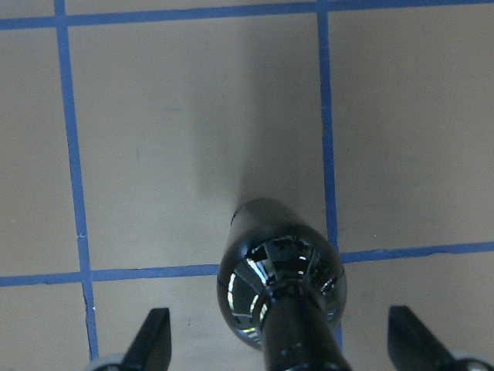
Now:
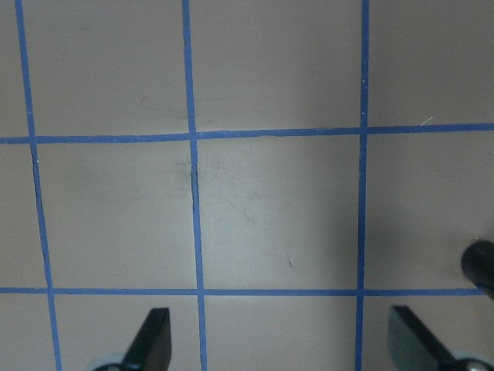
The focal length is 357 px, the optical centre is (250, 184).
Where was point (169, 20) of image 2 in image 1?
[301, 97]
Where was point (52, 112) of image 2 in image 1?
[120, 235]
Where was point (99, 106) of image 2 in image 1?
[195, 222]
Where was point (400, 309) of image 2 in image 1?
on the gripper
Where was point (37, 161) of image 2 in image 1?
[94, 308]
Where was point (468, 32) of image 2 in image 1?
out of view
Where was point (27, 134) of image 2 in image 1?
[78, 270]
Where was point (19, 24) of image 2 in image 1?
[68, 105]
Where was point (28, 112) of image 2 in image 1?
[81, 236]
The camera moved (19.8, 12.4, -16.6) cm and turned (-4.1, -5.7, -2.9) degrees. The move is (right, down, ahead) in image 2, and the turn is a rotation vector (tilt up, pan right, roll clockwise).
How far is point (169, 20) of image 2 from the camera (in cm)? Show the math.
Same point in image 1: (301, 97)
Lens distortion: small
With the camera's turn undone = (301, 97) rotated by (4.1, 5.7, 2.9) degrees = (345, 71)
Shift in x = 345 - 169 = 176 px
Pixels from centre = 345 - 250 = 95 px
Depth = (focal length * move right - pixels from centre * move ahead) / shift = (357 * 19.8 - 95 * (-16.6)) / 176 = (7068.6 - (-1577)) / 176 = 8645.6 / 176 = 49.1 cm
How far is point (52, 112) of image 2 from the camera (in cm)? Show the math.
Same point in image 1: (120, 235)
Lens distortion: small
With the camera's turn undone = (120, 235) rotated by (4.1, 5.7, 2.9) degrees = (158, 202)
Shift in x = 158 - 52 = 106 px
Pixels from centre = 158 - 250 = -92 px
Depth = (focal length * move right - pixels from centre * move ahead) / shift = (357 * 19.8 - (-92) * (-16.6)) / 106 = (7068.6 - 1527.2) / 106 = 5541.4 / 106 = 52.3 cm
